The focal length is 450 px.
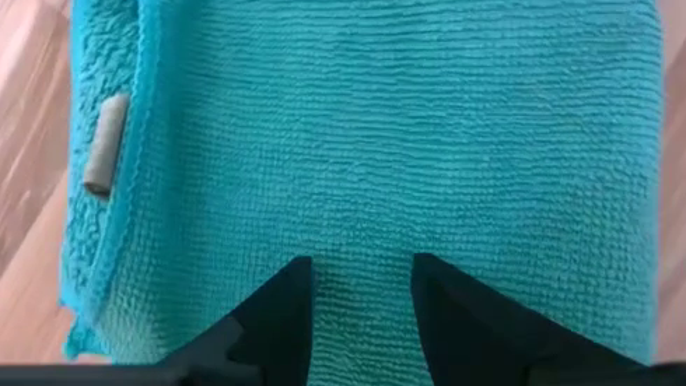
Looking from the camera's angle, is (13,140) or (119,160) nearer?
(119,160)

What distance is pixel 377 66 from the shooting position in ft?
0.39

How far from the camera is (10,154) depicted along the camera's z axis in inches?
5.50

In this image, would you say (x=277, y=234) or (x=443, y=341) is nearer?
(x=443, y=341)

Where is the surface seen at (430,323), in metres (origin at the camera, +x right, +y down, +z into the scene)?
(0.017, 0.026, 0.092)

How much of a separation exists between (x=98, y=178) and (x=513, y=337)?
0.337ft

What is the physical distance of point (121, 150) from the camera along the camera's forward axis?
11.7 cm

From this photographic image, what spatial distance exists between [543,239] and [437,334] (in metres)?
0.04

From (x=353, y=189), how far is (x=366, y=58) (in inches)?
1.36

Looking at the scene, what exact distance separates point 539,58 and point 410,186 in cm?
4.2

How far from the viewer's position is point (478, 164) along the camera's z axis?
0.11 m

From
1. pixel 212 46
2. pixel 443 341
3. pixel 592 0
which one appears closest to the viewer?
pixel 443 341

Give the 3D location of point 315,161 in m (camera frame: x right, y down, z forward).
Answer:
(-0.007, -0.008, 0.119)

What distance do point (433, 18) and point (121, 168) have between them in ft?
0.29

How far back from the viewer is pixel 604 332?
10.2cm

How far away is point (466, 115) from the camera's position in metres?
0.11

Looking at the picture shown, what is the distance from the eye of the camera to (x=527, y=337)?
66mm

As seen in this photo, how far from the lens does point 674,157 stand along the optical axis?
0.374 ft

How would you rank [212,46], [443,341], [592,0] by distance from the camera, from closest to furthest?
[443,341] < [592,0] < [212,46]

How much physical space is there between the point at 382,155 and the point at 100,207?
3.02 inches

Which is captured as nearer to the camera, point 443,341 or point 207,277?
point 443,341

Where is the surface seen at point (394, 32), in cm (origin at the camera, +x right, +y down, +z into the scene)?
(1.3, -4.1, 11.7)

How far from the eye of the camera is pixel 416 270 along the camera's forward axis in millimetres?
102
